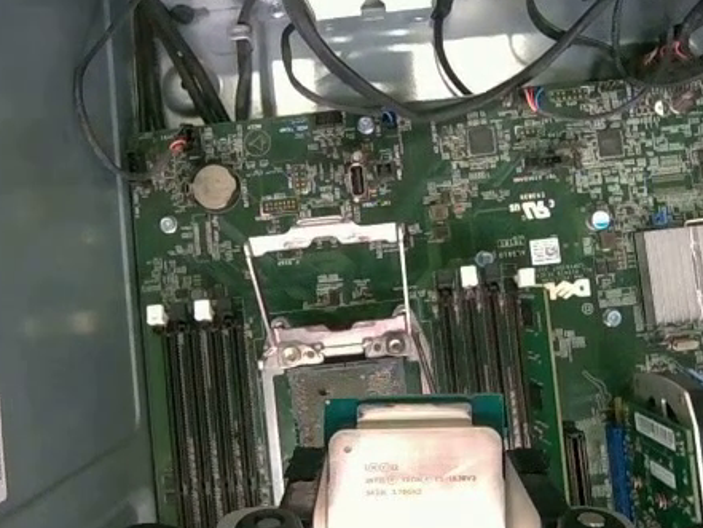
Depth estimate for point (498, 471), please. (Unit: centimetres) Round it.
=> Roughly 15 centimetres.
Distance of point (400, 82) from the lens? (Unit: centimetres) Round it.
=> It's roughly 30 centimetres from the lens.
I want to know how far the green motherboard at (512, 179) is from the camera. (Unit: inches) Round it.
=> Close to 11 inches.
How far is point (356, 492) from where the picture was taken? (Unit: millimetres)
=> Looks like 156 millimetres.
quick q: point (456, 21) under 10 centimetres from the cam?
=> no
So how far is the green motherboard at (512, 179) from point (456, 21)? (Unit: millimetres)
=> Roughly 84 millimetres.
